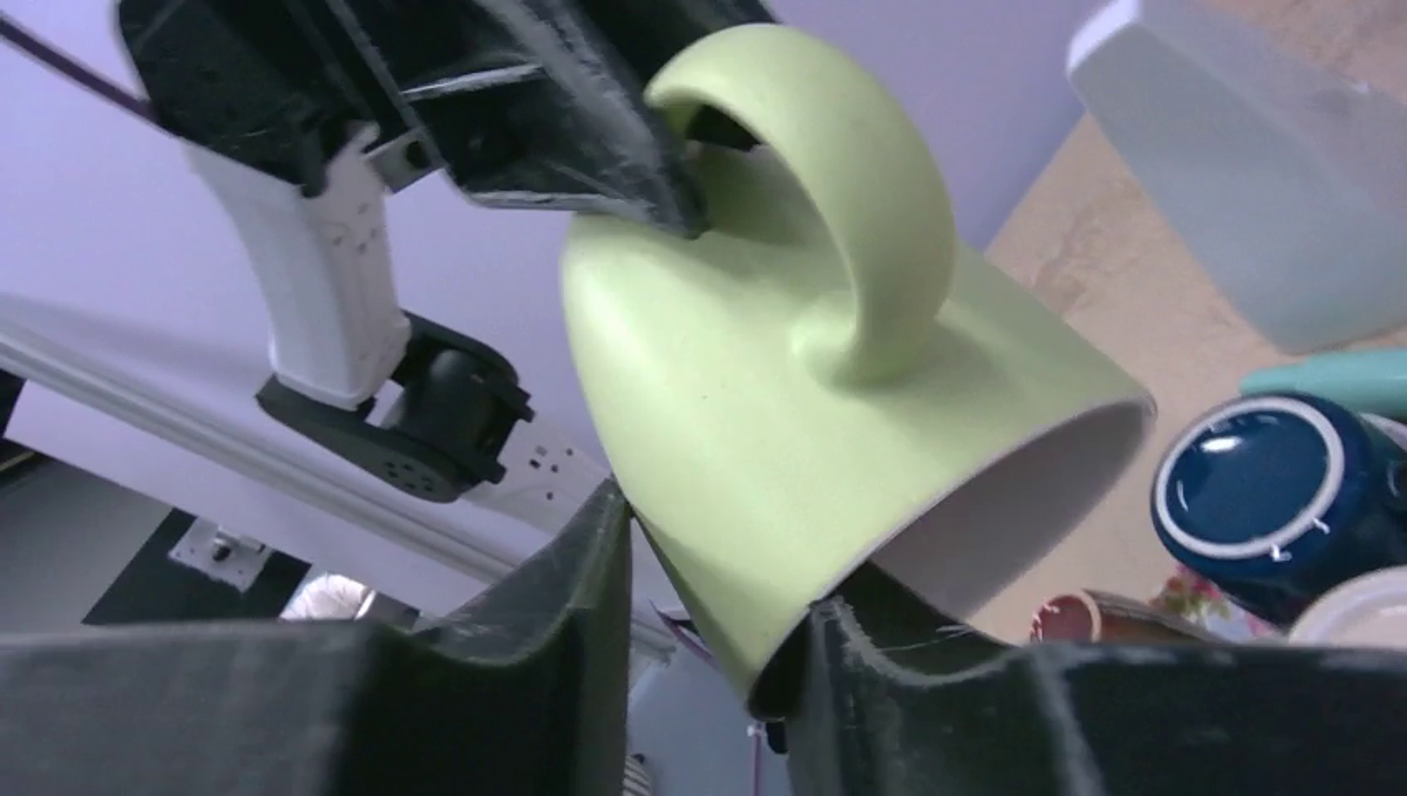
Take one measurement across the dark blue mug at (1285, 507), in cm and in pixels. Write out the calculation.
Real size ≈ 7.9 cm
Endpoints: (1223, 591), (1355, 415)
Size in the image = sqrt((1355 - 1223)^2 + (591 - 415)^2) = 220 px
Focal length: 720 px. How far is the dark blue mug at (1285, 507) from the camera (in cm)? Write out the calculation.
Distance from the camera = focal length * real size / size in the image = 720 * 7.9 / 220 = 25.9 cm
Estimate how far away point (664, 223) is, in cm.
10.6
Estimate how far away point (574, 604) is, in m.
0.08
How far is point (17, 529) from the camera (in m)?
1.60
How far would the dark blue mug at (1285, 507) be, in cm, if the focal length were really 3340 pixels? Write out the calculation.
Distance from the camera = focal length * real size / size in the image = 3340 * 7.9 / 220 = 119.9 cm
